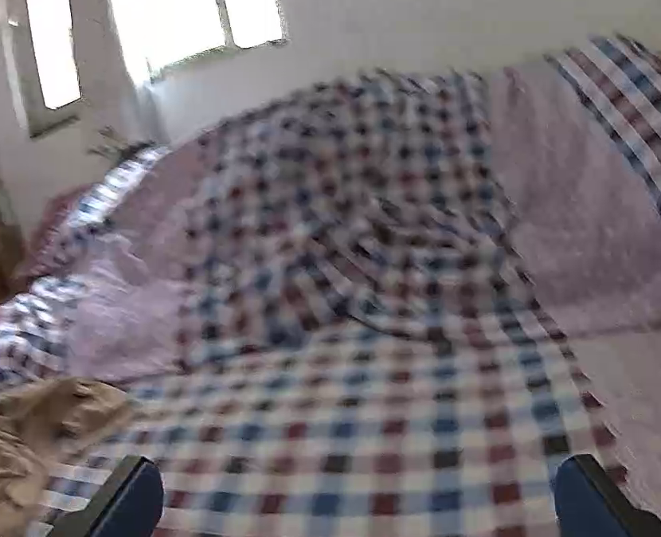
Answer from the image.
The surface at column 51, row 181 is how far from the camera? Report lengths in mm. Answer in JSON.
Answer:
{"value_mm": 1448}
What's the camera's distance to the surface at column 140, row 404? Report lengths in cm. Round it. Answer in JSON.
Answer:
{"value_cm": 62}
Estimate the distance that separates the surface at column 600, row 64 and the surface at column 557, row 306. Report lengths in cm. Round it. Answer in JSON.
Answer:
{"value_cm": 41}
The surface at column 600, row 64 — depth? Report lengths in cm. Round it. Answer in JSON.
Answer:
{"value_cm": 65}
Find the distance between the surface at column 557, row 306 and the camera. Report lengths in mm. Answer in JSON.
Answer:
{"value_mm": 610}
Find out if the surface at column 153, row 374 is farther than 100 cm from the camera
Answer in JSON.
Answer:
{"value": false}
